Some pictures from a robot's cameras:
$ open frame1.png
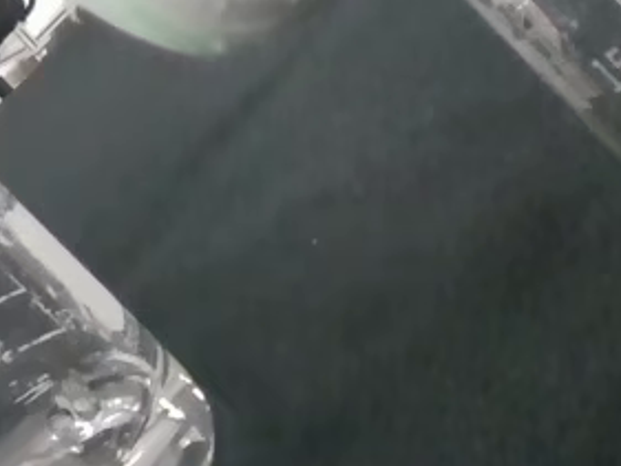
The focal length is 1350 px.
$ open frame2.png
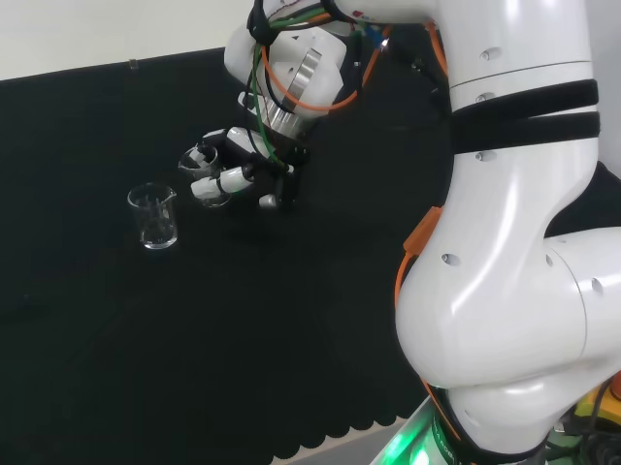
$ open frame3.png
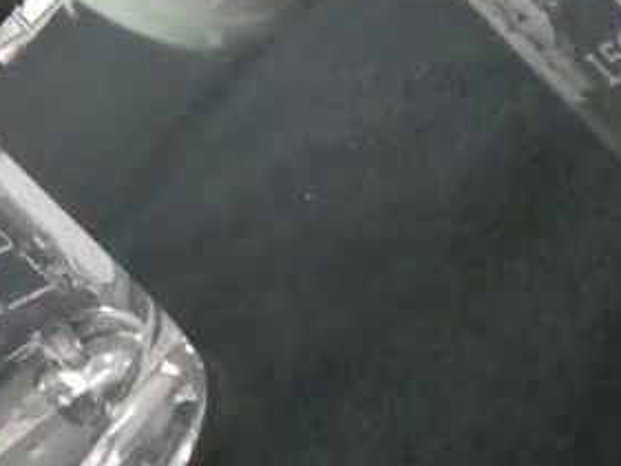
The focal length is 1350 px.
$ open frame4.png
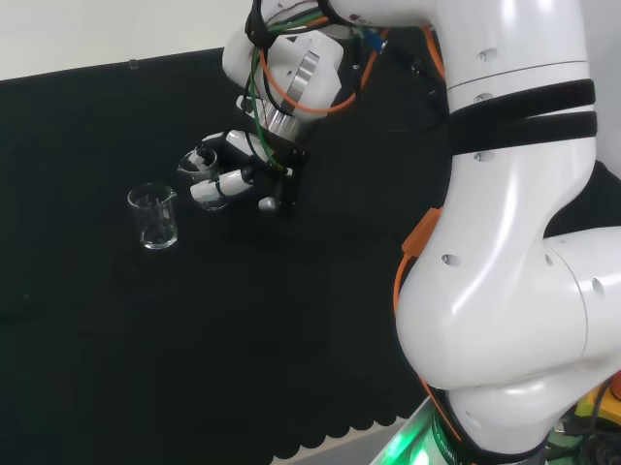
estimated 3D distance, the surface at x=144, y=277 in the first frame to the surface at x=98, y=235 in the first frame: 5.0 centimetres
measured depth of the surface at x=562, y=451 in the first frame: 13.5 centimetres
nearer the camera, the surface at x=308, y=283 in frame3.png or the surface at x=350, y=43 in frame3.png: the surface at x=308, y=283 in frame3.png
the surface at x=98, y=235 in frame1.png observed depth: 31.3 centimetres
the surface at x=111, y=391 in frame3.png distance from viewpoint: 17.2 centimetres
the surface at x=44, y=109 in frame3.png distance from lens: 43.4 centimetres
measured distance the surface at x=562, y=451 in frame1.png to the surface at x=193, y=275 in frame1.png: 12.5 centimetres
